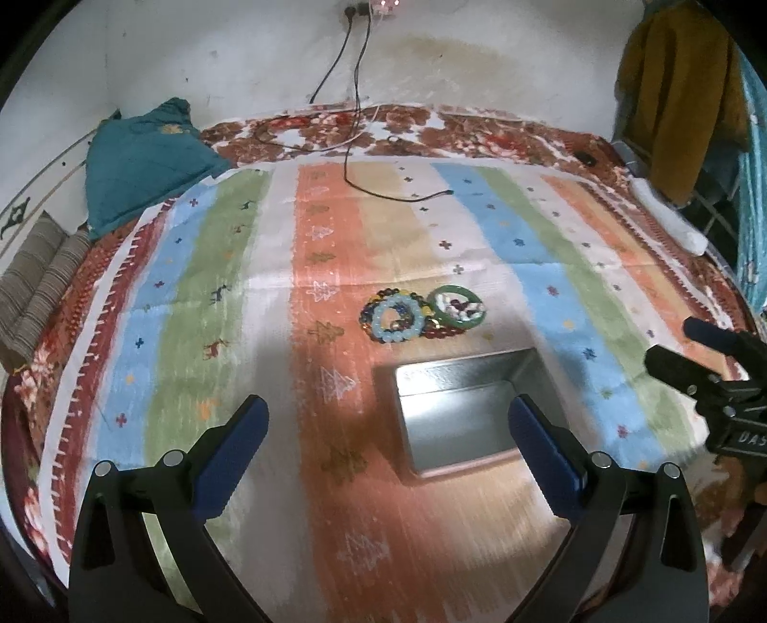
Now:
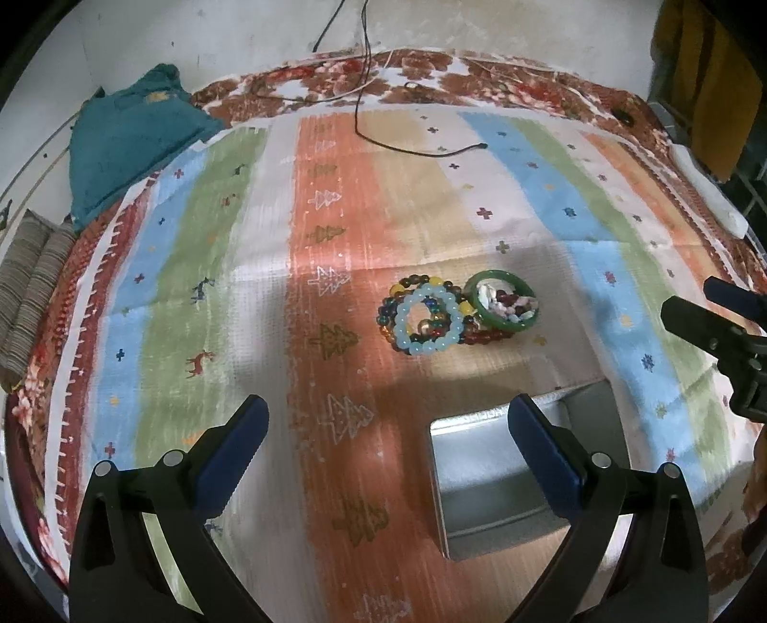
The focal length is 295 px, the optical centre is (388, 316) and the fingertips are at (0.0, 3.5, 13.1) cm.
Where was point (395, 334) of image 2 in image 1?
[372, 327]
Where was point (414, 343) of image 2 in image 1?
[386, 333]
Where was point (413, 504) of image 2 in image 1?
[387, 453]
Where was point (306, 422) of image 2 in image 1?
[303, 386]
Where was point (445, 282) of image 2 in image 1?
[411, 293]
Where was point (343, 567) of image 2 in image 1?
[328, 504]
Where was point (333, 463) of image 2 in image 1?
[323, 417]
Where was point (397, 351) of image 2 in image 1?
[373, 340]
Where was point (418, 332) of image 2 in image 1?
[390, 329]
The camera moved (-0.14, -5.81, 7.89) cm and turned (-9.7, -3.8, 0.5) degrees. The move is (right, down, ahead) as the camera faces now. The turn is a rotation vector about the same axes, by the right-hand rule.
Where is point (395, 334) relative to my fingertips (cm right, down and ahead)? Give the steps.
In image 1: (372, 327)
Lens distortion: small
Without the rotation = (372, 327) rotated by (9.7, 3.8, -0.5) degrees = (391, 277)
Shift in y = 277 - 334 = -57 px
Pixels from centre = 277 - 316 = -39 px
Depth = (focal length * move down - pixels from centre * move ahead) / shift = (295 * (-5.81) - (-39) * 7.89) / (-57) = (-1713.95 - (-307.71)) / (-57) = -1406.24 / (-57) = 24.7 cm
Right of the camera = (x - centre x) * depth / focal length = (395 - 388) * 24.7 / 295 = 0.6 cm
Down from the camera = (y - centre y) * depth / focal length = (334 - 316) * 24.7 / 295 = 1.5 cm
Offset = (right, down, depth) - fingertips = (0.6, 1.5, 24.7) - (0.0, 3.5, 13.1) = (0.6, -2.0, 11.6) cm
Would the fingertips close on that exact spot? no
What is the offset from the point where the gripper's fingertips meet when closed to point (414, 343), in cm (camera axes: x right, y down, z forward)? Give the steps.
In image 1: (386, 333)
Lens distortion: small
Without the rotation = (386, 333) rotated by (9.7, 3.8, -0.5) degrees = (406, 283)
Shift in y = 283 - 343 = -60 px
Pixels from centre = 283 - 316 = -33 px
Depth = (focal length * move down - pixels from centre * move ahead) / shift = (295 * (-5.81) - (-33) * 7.89) / (-60) = (-1713.95 - (-260.37)) / (-60) = -1453.58 / (-60) = 24.2 cm
Right of the camera = (x - centre x) * depth / focal length = (414 - 388) * 24.2 / 295 = 2.1 cm
Down from the camera = (y - centre y) * depth / focal length = (343 - 316) * 24.2 / 295 = 2.2 cm
Offset = (right, down, depth) - fingertips = (2.1, 2.2, 24.2) - (0.0, 3.5, 13.1) = (2.1, -1.3, 11.1) cm
Would the fingertips close on that exact spot? no
